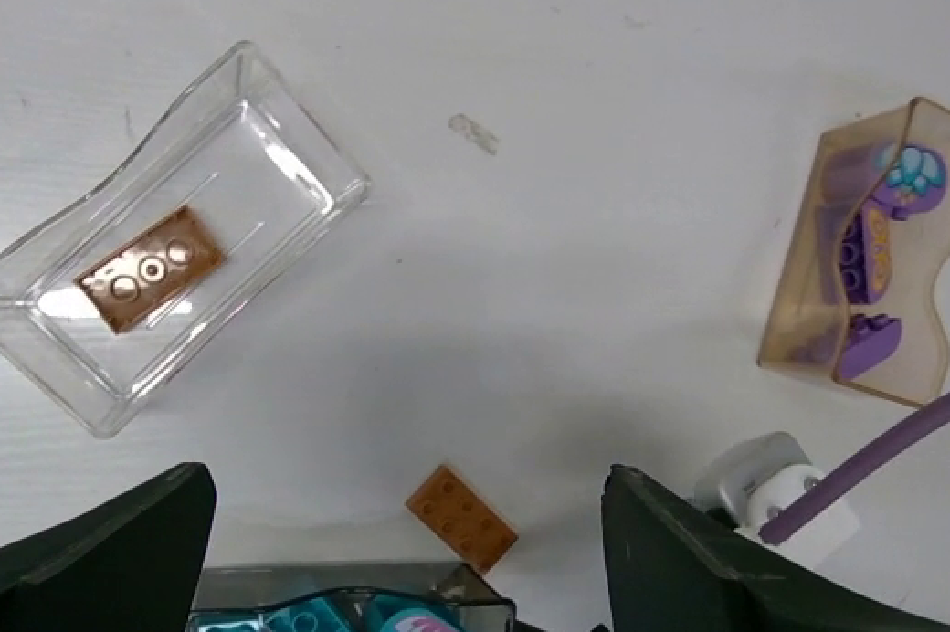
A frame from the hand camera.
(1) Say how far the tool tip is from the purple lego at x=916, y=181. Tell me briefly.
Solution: Measured from the fingertips, the purple lego at x=916, y=181 is 0.437m away.
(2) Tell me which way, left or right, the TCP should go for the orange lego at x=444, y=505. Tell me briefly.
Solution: To line up with the orange lego at x=444, y=505, the gripper must shift right.
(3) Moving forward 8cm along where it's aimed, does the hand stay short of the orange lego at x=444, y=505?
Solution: Yes.
